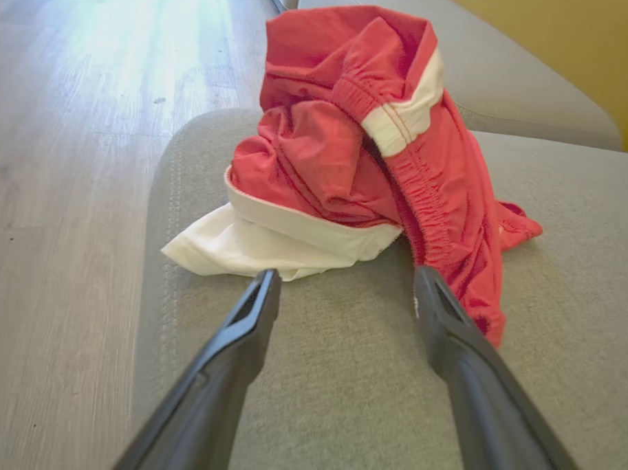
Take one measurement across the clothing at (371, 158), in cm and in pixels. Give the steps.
True size ≈ 15.2 cm
Edge pixels: (345, 266), (407, 15)
Size in the image = √((407 - 345)² + (266 - 15)²) = 259 px
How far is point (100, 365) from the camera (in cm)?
47.4
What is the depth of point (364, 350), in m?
0.185
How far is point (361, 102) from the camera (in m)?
0.173
